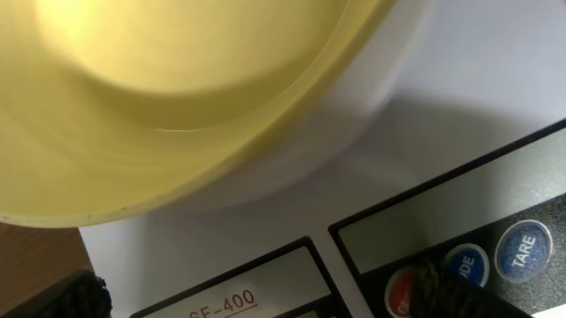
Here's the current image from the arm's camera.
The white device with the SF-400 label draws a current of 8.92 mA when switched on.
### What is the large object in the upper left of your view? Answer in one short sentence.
It is a bowl with a yellow inside.

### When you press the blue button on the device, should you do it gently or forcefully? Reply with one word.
Gently

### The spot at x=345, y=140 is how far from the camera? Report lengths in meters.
Estimated at 0.103 m.

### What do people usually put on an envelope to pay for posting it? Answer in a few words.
A postage stamp

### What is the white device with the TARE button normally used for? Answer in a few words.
Weighing things, such as ingredients

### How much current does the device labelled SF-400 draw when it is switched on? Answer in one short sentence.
It draws 8.92 mA.

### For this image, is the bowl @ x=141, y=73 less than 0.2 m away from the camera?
Yes.

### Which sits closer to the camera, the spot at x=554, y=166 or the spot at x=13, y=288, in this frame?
That's the spot at x=554, y=166.

